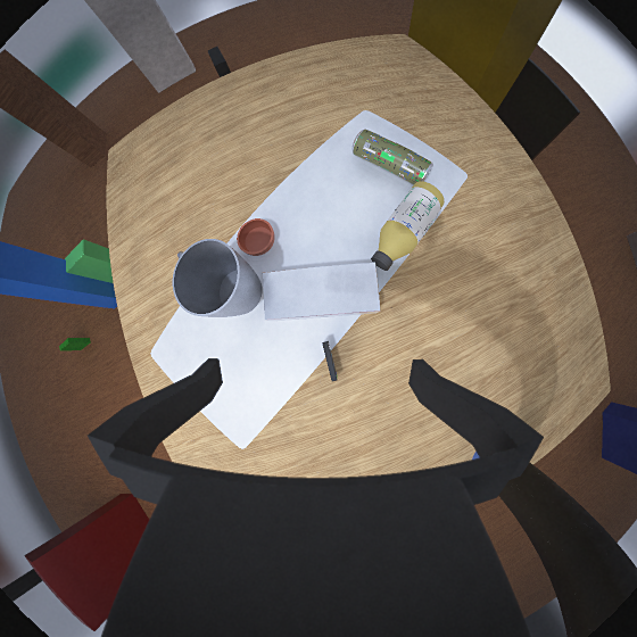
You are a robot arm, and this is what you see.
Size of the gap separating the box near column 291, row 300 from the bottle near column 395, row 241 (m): 0.006 meters
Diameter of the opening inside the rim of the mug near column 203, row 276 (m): 0.090 meters
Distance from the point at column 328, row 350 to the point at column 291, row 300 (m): 0.085 meters
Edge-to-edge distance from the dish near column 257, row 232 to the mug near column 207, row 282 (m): 0.017 meters
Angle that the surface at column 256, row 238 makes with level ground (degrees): 0°
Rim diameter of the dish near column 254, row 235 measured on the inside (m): 0.054 meters
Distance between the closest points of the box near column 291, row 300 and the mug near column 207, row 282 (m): 0.009 meters
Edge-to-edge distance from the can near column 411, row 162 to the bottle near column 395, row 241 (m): 0.007 meters
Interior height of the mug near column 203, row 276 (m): 0.117 meters
